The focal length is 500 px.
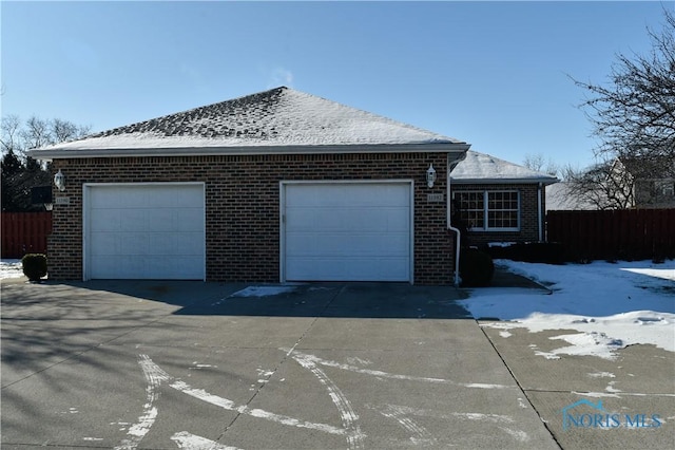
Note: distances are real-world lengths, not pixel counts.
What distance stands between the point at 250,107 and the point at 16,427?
12.1m

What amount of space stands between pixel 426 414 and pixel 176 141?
10021 mm

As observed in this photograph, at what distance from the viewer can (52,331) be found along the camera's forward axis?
7074mm

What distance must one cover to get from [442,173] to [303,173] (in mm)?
3200

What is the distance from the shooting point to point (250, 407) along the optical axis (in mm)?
4273

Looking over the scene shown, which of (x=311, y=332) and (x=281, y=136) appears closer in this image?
(x=311, y=332)

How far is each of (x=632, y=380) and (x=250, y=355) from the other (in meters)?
4.02

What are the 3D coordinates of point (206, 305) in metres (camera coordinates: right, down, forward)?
(-2.37, 1.45, 8.94)

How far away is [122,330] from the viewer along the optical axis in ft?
23.3

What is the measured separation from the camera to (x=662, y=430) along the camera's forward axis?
3.72 meters

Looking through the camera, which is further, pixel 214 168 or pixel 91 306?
pixel 214 168

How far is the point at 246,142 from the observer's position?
464 inches

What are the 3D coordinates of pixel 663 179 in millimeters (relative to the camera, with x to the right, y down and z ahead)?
(8947, -1258, 13586)

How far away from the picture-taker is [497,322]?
7.49 meters

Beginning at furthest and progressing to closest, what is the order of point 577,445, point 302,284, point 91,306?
point 302,284 → point 91,306 → point 577,445

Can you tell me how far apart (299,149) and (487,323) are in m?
5.95

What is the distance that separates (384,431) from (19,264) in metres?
19.0

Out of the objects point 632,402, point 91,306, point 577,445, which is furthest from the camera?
point 91,306

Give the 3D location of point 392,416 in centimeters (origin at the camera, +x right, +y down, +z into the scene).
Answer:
(45, 157, 405)

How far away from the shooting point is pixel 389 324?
7.40 metres

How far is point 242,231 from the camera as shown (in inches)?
462

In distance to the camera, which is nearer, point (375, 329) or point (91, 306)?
point (375, 329)

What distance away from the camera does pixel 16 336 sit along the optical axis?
22.2 ft
